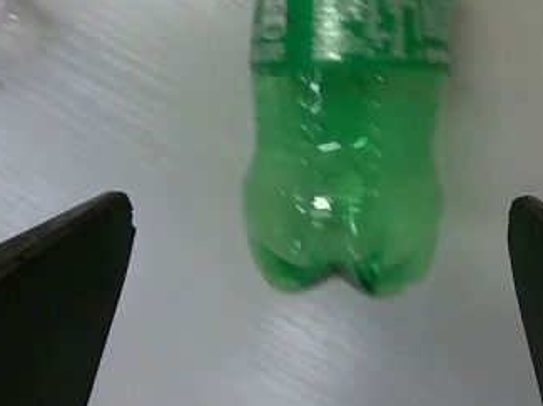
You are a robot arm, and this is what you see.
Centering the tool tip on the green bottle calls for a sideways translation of 0.9 cm to the right.
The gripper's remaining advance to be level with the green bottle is 5.7 cm.
